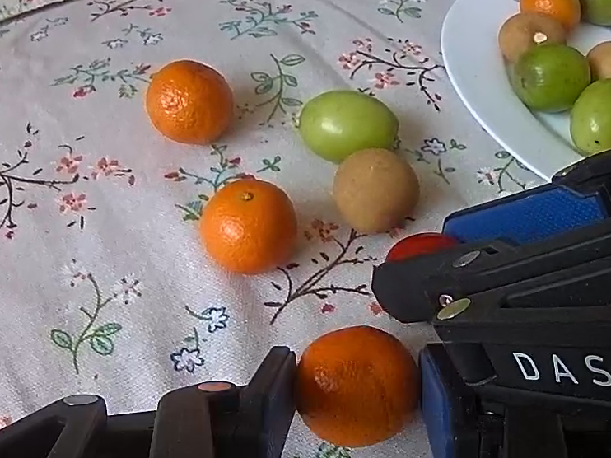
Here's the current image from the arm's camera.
The direct distance between the floral cloth at <11, 258> and the green fruit at <341, 123> works out to thirteen centimetres.
Between the floral cloth and the tangerine at <359, 384>, the nearer to the camera turns out to be the tangerine.
The camera sees the green fruit at <341, 123> at a depth of twenty-two centimetres.
The true width of the brown round fruit at <377, 190> is three centimetres.
The z-distance from the camera to the brown round fruit at <377, 190> is twenty centimetres.
The straight-line distance between the tangerine at <359, 384> and the brown round fruit at <377, 190> is seven centimetres.
